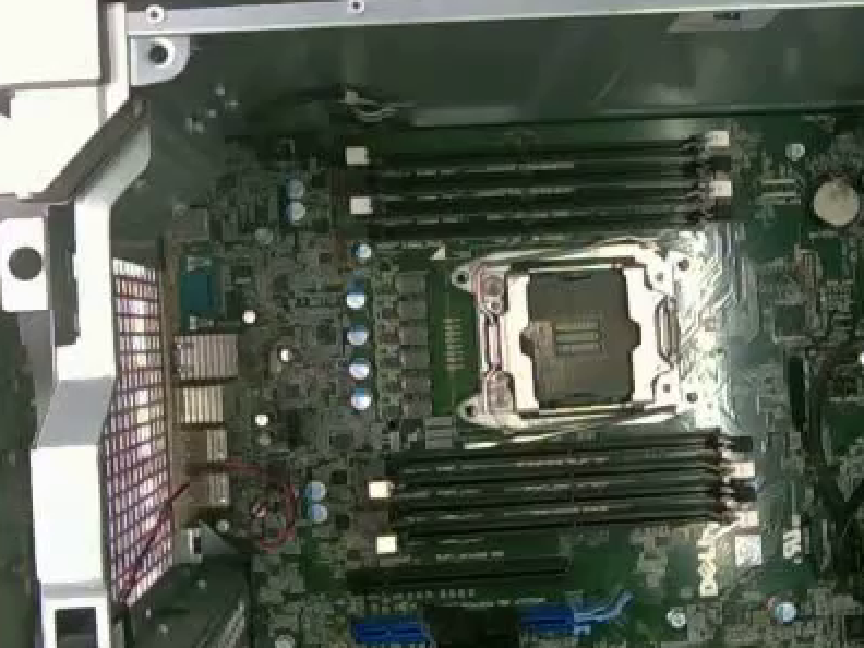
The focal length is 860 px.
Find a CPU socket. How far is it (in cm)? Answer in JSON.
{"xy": [577, 326], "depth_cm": 35.9}
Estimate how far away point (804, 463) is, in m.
0.362
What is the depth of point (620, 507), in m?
0.359
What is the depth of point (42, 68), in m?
0.210
